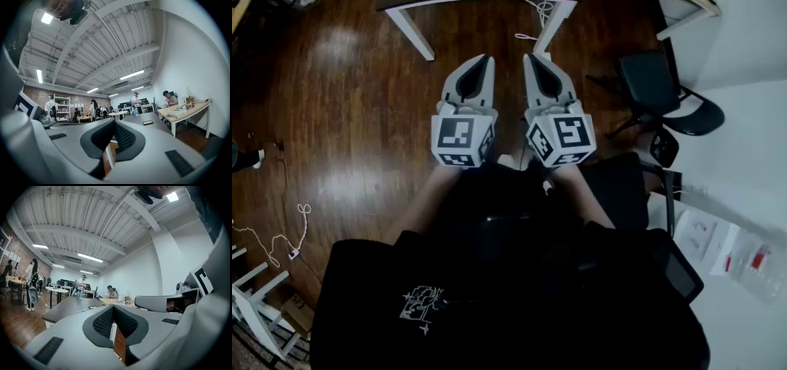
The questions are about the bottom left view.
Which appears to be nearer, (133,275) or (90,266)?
(133,275)

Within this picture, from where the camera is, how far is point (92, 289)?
5.178m

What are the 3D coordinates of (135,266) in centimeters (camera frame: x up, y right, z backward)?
(41.1, 83.6, -203.0)

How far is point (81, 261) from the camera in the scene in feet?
12.634

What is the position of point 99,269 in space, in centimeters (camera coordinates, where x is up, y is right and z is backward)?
(73.5, -153.9, -538.9)

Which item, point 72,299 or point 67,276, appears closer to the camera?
point 72,299

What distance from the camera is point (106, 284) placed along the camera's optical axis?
163.15 inches

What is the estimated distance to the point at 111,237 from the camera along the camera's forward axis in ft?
6.413

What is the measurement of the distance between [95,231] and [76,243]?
4.254 ft

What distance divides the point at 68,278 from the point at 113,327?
5.892m

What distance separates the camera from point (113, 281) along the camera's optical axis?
3.241 meters

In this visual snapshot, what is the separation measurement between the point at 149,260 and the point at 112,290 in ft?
6.292

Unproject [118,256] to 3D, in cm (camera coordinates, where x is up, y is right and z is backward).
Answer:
(122.1, 21.9, -315.6)

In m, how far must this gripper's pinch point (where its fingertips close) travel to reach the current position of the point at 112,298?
2.173

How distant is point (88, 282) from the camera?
504.5 centimetres

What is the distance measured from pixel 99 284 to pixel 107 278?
1.948 m

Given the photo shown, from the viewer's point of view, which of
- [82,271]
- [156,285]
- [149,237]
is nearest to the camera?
[156,285]

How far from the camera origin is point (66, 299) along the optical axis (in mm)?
876

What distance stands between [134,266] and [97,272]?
4.612 metres

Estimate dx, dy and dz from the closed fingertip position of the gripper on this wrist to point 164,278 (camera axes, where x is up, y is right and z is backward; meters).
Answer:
(0.021, 1.087, -0.829)

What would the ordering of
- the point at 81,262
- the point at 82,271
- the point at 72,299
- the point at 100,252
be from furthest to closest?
the point at 82,271
the point at 81,262
the point at 100,252
the point at 72,299

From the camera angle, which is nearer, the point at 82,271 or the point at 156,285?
the point at 156,285

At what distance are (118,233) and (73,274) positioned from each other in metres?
5.298

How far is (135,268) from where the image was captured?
203.2 centimetres

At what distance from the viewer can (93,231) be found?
1.617m

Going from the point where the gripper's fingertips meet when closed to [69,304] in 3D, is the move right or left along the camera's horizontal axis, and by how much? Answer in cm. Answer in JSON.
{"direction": "left", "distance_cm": 74.3}

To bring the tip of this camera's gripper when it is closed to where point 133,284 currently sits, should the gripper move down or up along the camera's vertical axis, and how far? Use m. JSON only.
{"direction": "down", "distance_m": 0.218}
